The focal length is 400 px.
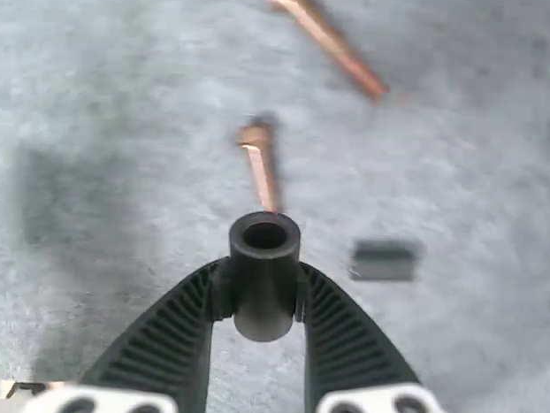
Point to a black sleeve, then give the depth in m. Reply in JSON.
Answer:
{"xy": [265, 314], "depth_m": 0.113}

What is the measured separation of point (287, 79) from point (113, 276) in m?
0.159

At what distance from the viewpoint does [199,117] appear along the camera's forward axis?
0.216 meters

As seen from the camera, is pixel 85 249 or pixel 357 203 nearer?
pixel 357 203

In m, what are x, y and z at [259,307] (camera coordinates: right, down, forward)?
(-0.004, 0.028, 0.110)

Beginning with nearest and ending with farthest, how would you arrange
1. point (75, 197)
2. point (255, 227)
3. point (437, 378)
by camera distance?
point (255, 227) < point (75, 197) < point (437, 378)

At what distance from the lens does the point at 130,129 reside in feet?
0.724

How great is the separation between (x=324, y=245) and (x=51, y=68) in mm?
176

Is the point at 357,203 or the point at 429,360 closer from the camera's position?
the point at 357,203

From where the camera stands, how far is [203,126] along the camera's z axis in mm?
217

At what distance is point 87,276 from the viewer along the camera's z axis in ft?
0.826

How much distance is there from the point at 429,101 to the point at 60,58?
0.193 m

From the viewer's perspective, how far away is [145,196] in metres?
0.233

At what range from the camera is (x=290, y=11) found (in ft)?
0.613

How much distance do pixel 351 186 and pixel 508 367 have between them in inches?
6.27

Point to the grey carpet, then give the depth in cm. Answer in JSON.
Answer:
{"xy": [127, 83], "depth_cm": 21.3}

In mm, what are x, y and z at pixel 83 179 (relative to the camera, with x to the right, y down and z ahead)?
(-109, -16, 232)

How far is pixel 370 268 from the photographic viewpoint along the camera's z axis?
8.70 inches

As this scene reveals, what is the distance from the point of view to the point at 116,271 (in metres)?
0.249
